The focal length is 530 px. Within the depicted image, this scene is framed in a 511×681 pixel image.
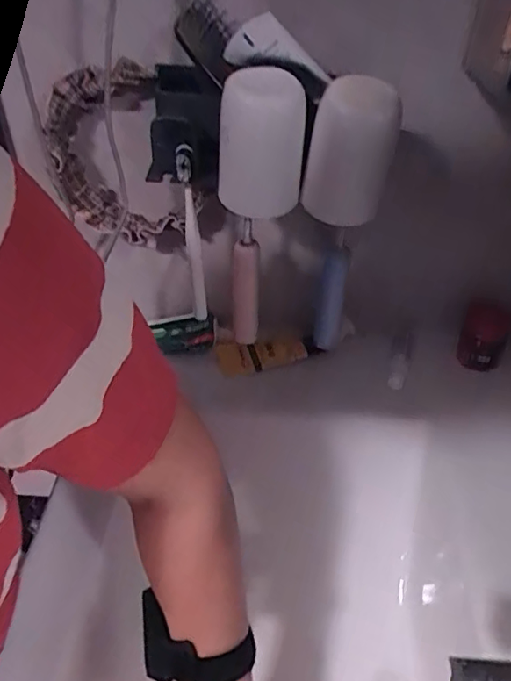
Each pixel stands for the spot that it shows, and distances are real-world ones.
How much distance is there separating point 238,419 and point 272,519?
0.121m

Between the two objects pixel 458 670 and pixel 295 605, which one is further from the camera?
pixel 295 605

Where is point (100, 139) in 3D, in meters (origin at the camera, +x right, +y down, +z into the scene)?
(-0.152, -0.197, 0.522)

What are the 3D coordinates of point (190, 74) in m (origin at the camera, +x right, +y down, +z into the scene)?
(-0.054, -0.225, 0.448)

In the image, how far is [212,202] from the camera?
1.713ft

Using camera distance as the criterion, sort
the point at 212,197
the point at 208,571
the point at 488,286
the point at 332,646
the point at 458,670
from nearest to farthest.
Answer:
the point at 458,670, the point at 208,571, the point at 212,197, the point at 332,646, the point at 488,286

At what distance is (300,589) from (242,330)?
0.977 feet

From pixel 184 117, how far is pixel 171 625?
0.411 m

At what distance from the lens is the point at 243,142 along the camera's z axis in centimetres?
41.0

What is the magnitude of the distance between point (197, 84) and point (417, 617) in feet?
1.780

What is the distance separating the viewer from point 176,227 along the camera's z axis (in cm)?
56.4

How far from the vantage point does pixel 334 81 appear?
409mm

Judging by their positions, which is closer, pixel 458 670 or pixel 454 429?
pixel 458 670

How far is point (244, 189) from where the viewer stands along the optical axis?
17.21 inches

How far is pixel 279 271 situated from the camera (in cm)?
66.9

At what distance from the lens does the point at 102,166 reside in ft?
1.778

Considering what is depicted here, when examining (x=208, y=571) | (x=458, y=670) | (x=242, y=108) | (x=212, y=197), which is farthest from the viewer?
(x=212, y=197)

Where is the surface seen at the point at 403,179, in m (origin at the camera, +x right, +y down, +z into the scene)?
(0.195, -0.212, 0.700)

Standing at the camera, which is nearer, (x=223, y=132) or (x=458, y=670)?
(x=458, y=670)

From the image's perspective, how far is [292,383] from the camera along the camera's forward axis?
62.5cm

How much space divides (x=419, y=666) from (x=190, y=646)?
26.8cm

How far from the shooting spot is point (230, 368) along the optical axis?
64.9 centimetres

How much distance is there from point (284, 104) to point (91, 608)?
447 mm
